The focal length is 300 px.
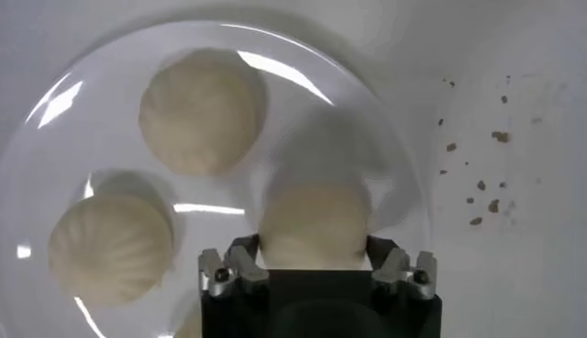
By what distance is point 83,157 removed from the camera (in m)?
0.225

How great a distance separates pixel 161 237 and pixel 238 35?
0.158m

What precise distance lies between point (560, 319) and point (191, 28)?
1.213 ft

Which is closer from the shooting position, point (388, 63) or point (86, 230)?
point (86, 230)

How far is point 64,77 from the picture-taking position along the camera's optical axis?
20.8 centimetres

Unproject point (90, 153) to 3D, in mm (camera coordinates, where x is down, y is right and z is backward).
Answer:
(-12, -156, -225)

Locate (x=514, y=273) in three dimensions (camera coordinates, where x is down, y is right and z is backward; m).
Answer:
(0.085, 0.179, -0.245)

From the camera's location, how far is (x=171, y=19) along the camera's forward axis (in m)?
0.230

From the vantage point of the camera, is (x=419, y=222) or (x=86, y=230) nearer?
(x=86, y=230)

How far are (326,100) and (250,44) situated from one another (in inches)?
2.64

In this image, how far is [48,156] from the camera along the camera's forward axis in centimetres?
21.8

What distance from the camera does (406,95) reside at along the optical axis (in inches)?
9.23

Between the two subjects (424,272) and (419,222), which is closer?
(424,272)

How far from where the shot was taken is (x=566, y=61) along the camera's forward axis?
9.12 inches

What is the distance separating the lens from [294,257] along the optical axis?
21.0 centimetres

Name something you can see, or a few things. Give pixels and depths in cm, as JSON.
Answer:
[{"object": "plate", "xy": [56, 156], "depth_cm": 22.0}]

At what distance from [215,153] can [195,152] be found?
0.013 metres

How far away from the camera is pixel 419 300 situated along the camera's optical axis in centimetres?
14.6
